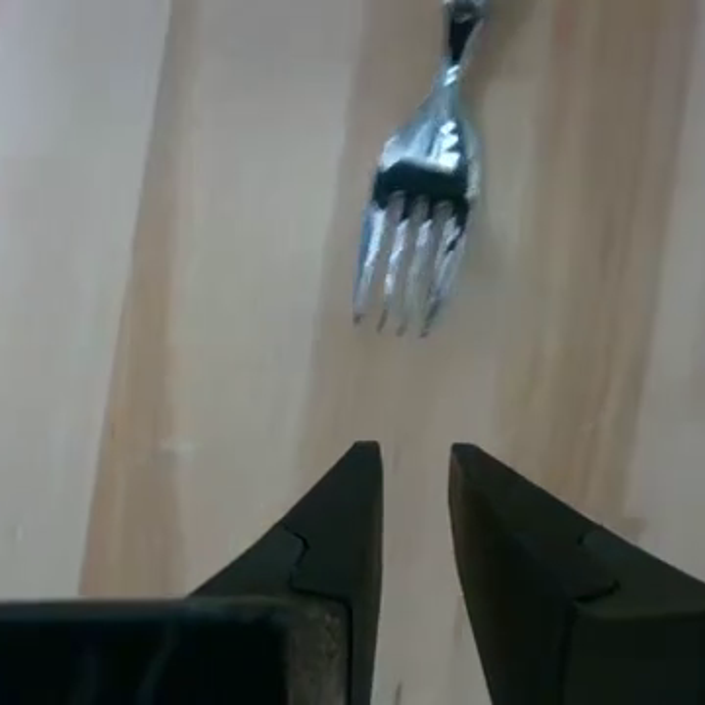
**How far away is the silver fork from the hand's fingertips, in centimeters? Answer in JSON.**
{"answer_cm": 7.0}

